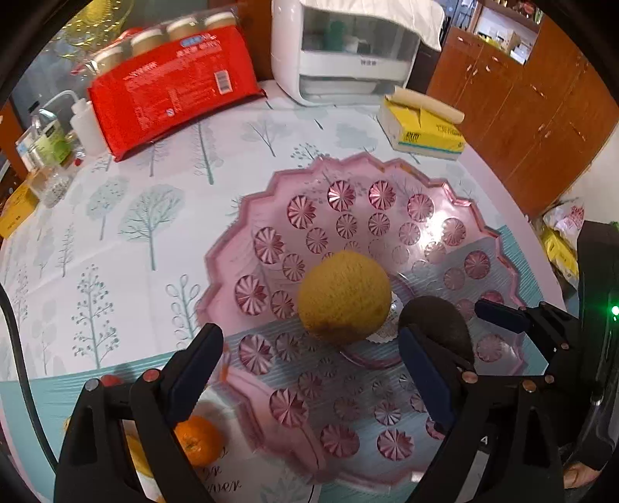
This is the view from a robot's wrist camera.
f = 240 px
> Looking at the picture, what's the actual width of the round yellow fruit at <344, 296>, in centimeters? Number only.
6.6
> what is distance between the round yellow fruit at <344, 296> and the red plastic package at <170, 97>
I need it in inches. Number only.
15.0
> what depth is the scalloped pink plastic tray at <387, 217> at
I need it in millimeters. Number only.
227
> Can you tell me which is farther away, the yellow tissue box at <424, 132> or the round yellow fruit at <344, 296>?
yellow tissue box
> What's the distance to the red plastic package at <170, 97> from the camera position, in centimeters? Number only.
25.6
